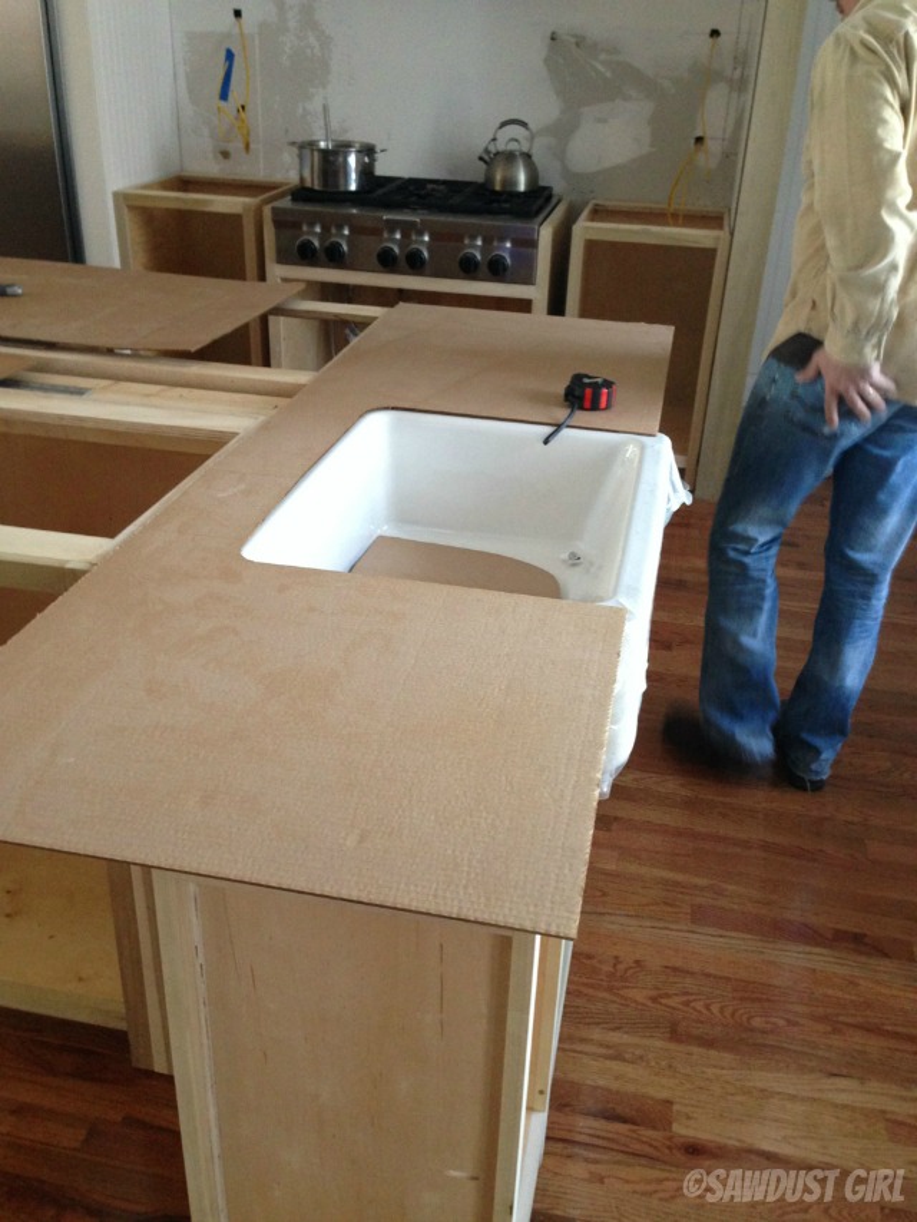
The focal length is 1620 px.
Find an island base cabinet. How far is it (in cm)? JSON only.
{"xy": [351, 1057], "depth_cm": 228.6}
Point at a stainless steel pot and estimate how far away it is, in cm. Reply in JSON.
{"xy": [335, 164], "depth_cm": 460.3}
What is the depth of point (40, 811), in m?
2.108
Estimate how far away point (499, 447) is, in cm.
283.0
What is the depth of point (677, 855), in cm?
319.8
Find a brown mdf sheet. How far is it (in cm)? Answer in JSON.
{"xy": [509, 364], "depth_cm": 305.4}
